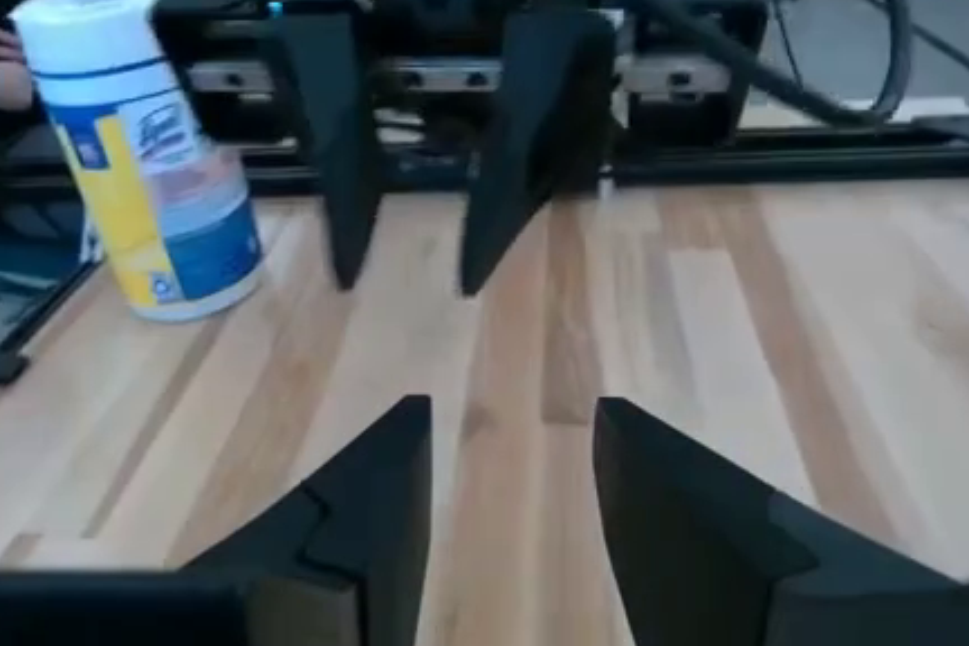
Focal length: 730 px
To aim at the white cap at column 81, row 25, where should the TCP go, across and up or down (mm)? Format: JSON Count right and down as positive.
=> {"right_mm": -215, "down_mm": -58}
How much does the wrist need to advance for the fingertips to be even with the white cap at column 81, row 25 (mm)? Format: JSON
=> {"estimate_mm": 340}
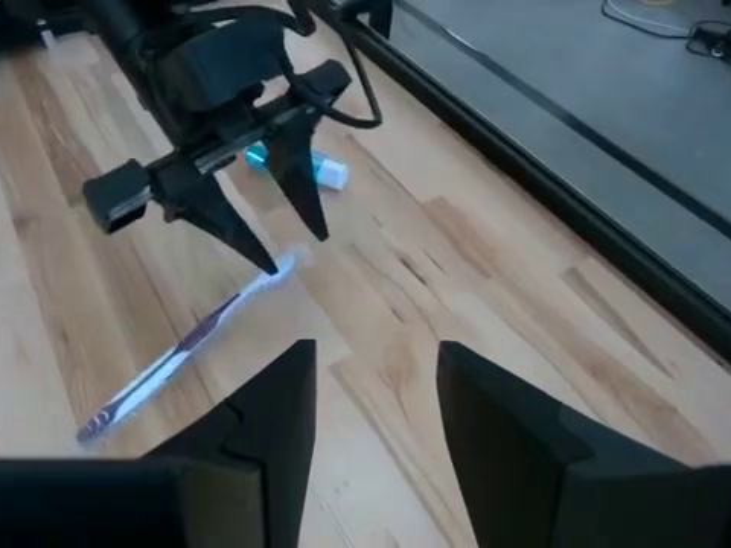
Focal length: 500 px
To aim at the toothbrush at column 125, row 404, where should the TCP go, across and up or down (mm)? Format: JSON Count right and down as positive.
=> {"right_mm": -141, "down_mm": 129}
How much does the wrist need to advance for the fingertips to be even with the toothbrush at column 125, row 404 (mm)? Format: JSON
=> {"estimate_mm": 167}
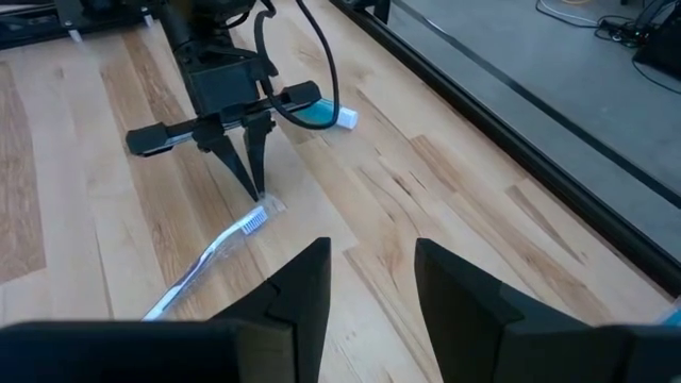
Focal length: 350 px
How much does the wrist need to advance for the fingertips to be even with the toothbrush at column 253, row 219 (mm)? Format: JSON
=> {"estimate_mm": 222}
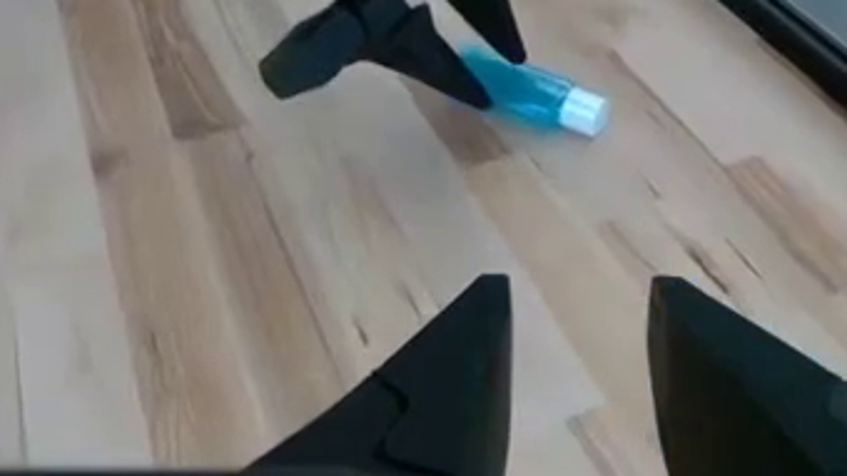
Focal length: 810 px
How much does the wrist need to advance for the fingertips to be even with the white cap at column 584, row 113 (mm)? Format: JSON
=> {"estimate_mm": 330}
